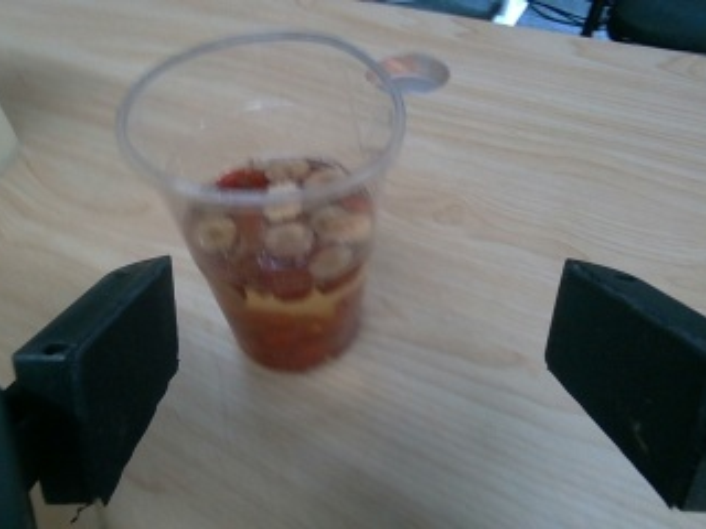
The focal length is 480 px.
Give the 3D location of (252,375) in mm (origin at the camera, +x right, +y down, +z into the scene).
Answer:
(-36, 40, 170)

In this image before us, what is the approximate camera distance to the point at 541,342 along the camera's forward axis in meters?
0.18

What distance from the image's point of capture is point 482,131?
0.842ft

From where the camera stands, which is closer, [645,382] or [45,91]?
[645,382]

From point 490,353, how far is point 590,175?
11.2 centimetres

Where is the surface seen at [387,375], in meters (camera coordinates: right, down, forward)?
(0.012, 0.039, 0.171)

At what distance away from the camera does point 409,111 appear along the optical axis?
27.0 centimetres

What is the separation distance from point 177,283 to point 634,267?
0.18m

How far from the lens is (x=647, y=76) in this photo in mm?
285

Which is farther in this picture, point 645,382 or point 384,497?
point 384,497

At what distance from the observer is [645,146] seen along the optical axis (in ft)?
0.81

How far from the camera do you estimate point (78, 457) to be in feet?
0.20

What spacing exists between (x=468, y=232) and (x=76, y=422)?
179 millimetres

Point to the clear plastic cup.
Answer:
(279, 221)

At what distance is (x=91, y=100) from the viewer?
0.932 feet

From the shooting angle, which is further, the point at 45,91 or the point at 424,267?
the point at 45,91

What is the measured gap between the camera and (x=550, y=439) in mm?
157

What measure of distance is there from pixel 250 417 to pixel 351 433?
0.04 m
